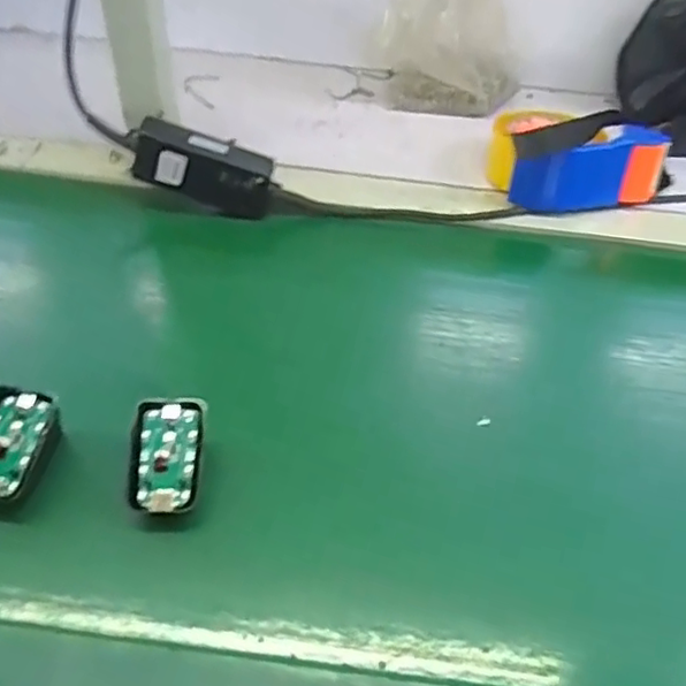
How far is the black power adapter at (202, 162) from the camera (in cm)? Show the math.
Edges: (135, 140), (272, 196)
True size ≈ 12.7 cm
Apparent size = √((272 − 135)² + (196 − 140)²) = 148 px
Focal length ≈ 690 px
Depth = focal length × true size ÷ apparent size = 690 × 12.7 ÷ 148 = 59.2 cm
